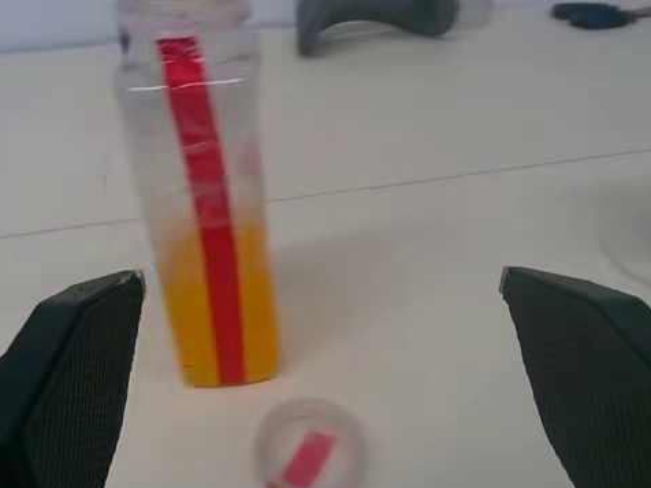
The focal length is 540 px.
What is the true 3D distance from point column 219, row 126 to point column 257, row 362? Reply in plain English.
=> Somewhere around 10.0 cm.
Figure out whether point column 417, row 181 or point column 257, row 362 is nearer the camera. Reply in plain English.
=> Pretty sure it's point column 257, row 362.
Along the viewing direction, how far away is point column 179, row 170? Reply in plain English.
=> Close to 17.0 cm.
